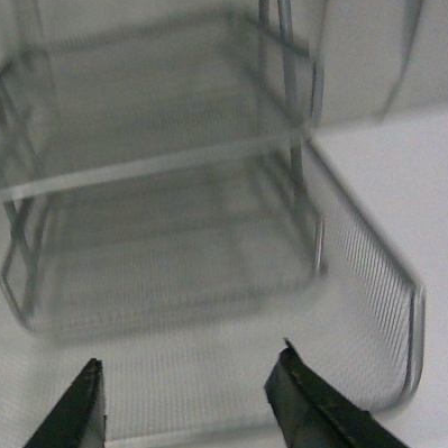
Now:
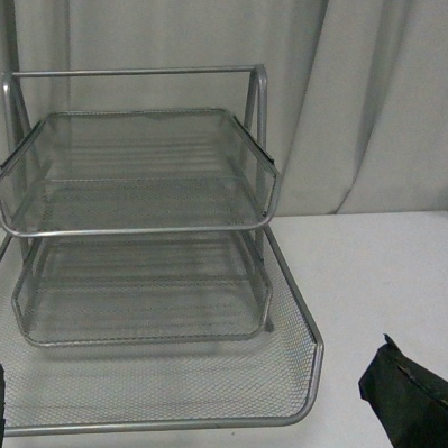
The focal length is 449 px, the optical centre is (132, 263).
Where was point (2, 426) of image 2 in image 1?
on the gripper
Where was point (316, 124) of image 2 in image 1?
[350, 5]
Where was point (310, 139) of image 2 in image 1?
[344, 28]
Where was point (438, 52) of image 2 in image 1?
out of view
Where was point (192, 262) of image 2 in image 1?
[216, 202]
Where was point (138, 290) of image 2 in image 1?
[156, 245]
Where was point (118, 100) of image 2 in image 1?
[100, 18]
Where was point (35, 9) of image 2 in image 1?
out of view
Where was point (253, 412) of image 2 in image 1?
hidden
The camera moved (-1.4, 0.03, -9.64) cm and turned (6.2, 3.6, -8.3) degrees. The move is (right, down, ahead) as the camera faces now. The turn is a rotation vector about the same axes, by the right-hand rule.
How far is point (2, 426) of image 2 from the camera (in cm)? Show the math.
Match in image 1: it moves with the camera, so can't triangulate
Depth by eye ≈ 9.8 cm
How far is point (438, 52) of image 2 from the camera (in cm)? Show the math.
Match in image 1: out of view, so can't triangulate
Depth by eye ≈ 59.5 cm
